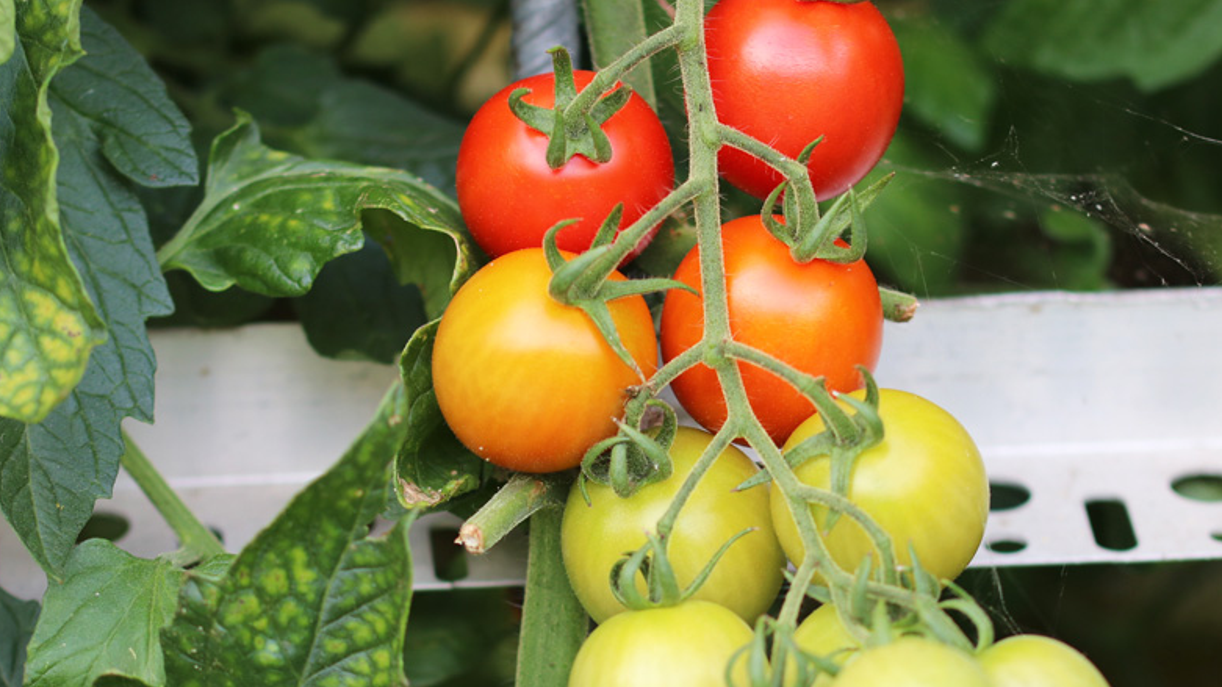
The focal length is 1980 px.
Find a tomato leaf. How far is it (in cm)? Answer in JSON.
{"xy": [118, 296], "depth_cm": 37.2}
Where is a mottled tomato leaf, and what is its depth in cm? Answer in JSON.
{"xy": [312, 221], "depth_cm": 38.5}
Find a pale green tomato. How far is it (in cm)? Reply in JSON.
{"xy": [689, 539], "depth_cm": 33.6}
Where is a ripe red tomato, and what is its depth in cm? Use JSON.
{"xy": [776, 326], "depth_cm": 34.0}
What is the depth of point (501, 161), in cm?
36.0
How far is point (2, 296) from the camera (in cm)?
32.6
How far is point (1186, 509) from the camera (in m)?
0.414
